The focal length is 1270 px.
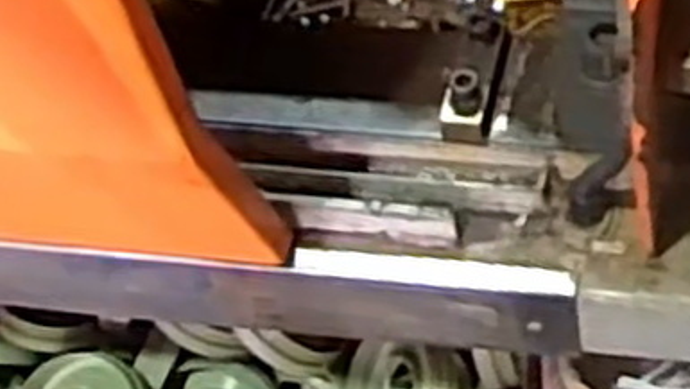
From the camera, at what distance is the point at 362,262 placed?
74.3cm

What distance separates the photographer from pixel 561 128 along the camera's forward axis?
0.740 metres

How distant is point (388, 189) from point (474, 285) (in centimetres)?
8.1

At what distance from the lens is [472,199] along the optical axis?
2.435ft

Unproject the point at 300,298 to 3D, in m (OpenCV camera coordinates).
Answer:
(-0.026, 0.062, 0.760)

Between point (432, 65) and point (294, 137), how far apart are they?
99 mm

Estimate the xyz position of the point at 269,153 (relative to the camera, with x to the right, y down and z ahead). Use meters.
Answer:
(-0.045, -0.025, 0.787)

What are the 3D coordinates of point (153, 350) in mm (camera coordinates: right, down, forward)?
(-177, 146, 1215)

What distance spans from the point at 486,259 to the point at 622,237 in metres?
0.080

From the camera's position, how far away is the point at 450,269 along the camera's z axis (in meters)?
0.728

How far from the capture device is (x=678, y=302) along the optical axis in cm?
68.5

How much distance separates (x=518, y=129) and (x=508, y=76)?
38 millimetres

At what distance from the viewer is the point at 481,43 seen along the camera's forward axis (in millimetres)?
771

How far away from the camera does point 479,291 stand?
2.373 ft

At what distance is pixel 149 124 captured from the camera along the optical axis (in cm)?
61.3

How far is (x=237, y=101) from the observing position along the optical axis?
78.8 cm

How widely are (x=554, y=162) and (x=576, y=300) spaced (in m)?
0.084
